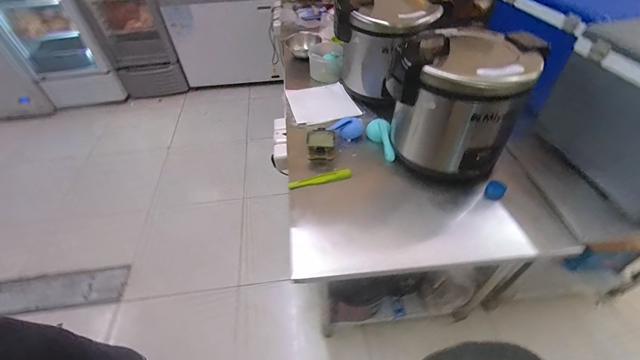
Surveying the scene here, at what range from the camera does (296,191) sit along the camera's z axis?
1.044m

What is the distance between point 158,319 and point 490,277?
1635 millimetres

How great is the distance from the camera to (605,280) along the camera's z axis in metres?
1.502

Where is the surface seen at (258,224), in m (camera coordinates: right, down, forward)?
(-0.420, 0.303, 2.055)

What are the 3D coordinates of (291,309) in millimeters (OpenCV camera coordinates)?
(-152, 678, 1585)

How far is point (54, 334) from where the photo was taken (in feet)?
0.829

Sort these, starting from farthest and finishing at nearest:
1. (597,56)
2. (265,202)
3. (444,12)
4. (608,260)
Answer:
(265,202) → (608,260) → (444,12) → (597,56)

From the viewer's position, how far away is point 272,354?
59.40 inches

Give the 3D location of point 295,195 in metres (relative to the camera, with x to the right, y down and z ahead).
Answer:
(-0.086, 0.052, 1.044)

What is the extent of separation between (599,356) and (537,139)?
1149 millimetres

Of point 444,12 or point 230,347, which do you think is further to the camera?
point 230,347

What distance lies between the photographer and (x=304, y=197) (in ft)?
3.464

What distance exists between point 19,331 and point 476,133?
1.036 m

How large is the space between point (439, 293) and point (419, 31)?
1.055m

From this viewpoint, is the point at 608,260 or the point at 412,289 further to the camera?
the point at 608,260

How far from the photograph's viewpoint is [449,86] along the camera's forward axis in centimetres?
85.2

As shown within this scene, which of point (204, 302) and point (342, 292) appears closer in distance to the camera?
point (342, 292)

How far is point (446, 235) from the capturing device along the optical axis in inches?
42.12

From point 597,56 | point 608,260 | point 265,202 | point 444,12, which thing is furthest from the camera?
point 265,202

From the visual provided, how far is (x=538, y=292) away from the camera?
148.2cm

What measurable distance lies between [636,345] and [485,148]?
1358 millimetres

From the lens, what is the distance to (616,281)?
4.900ft

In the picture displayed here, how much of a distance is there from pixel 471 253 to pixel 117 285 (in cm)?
197.1
